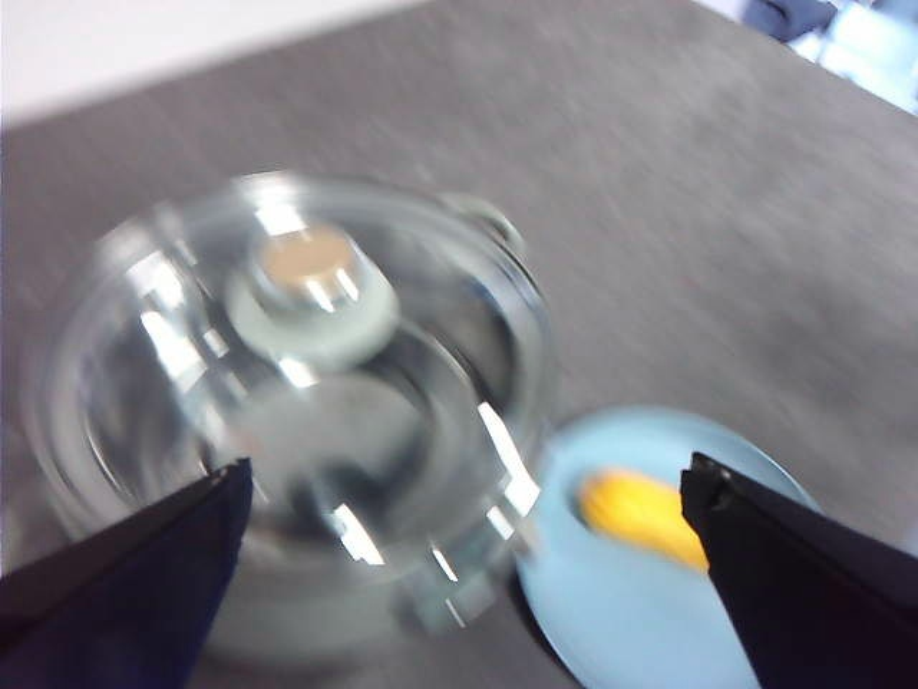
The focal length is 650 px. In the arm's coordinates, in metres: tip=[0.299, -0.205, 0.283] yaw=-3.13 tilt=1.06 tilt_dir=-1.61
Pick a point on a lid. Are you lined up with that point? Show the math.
Lid: at (342, 333)
Going straight down, the gripper lands: below the picture
Error right in the picture ≈ -0.047 m
Error up in the picture ≈ 0.123 m
Picture right, in the arm's axes = (cos(yaw), sin(yaw)) = (cos(-3.13), sin(-3.13)) = (-1.000, -0.012)
Picture up, in the arm's axes = (-sin(yaw), cos(yaw)) = (0.012, -1.000)
Move = error right × picture right + error up × picture up = -0.047 × (-1.000, -0.012) + 0.123 × (0.012, -1.000) = (0.048, -0.122) m
New position = tip + move = (0.299, -0.205) + (0.048, -0.122) = (0.347, -0.327) m
Distance to move = √(0.048² + (-0.122)²) = 0.131 m
Lined up (within 0.02 m)? 0.131 ≥ 0.02, so no
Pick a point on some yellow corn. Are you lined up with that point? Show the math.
Yellow corn: at (639, 520)
Going straight down, the gripper lands: below the picture
Error right in the picture ≈ 0.025 m
Error up in the picture ≈ -0.020 m (measured in the arm's xy plane; from this camera angle, the point appears above the landing spot)
Picture right, in the arm's axes = (cos(yaw), sin(yaw)) = (cos(-3.13), sin(-3.13)) = (-1.000, -0.012)
Picture up, in the arm's axes = (-sin(yaw), cos(yaw)) = (0.012, -1.000)
Move = error right × picture right + error up × picture up = 0.025 × (-1.000, -0.012) + (-0.020) × (0.012, -1.000) = (-0.025, 0.020) m
New position = tip + move = (0.299, -0.205) + (-0.025, 0.020) = (0.274, -0.185) m
Distance to move = √((-0.025)² + 0.020²) = 0.032 m
Lined up (within 0.02 m)? 0.032 ≥ 0.02, so no
